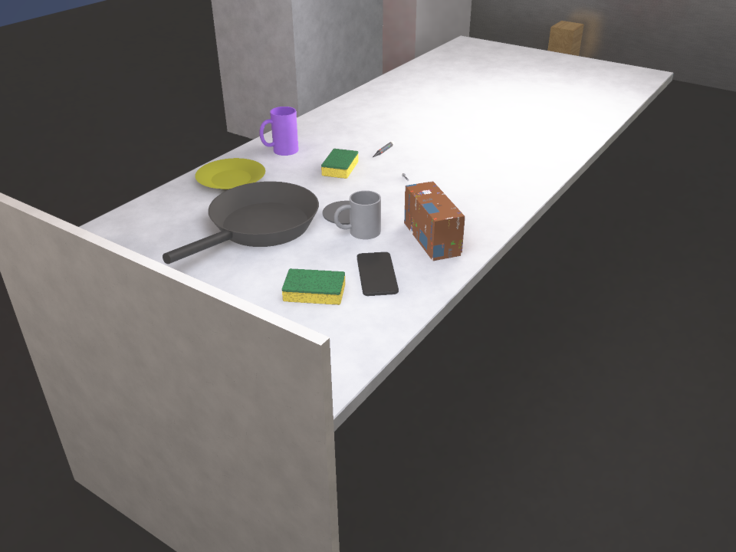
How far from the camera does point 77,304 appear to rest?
4.339 feet

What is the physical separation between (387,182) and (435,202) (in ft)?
1.01

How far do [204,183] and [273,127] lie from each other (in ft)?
0.85

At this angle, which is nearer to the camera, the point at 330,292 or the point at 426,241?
the point at 330,292

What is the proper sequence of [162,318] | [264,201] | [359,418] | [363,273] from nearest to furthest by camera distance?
[162,318] < [363,273] < [264,201] < [359,418]

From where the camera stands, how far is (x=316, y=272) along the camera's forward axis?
136.0 cm

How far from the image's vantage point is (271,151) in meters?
1.89

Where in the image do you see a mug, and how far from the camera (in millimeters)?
(282, 131), 1831 millimeters

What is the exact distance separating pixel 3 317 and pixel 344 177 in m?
1.38

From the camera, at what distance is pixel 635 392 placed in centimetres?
206.7

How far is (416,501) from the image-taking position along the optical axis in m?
1.75

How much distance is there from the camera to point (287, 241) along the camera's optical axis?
4.933 ft

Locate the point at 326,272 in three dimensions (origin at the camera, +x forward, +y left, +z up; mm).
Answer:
(1359, 80, 7)

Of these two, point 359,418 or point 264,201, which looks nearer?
point 264,201

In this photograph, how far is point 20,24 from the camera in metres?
5.43

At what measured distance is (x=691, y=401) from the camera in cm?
203.7

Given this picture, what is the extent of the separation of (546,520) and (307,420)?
0.91m

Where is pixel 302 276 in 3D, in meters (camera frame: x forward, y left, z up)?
(1.349, 0.124, -0.001)
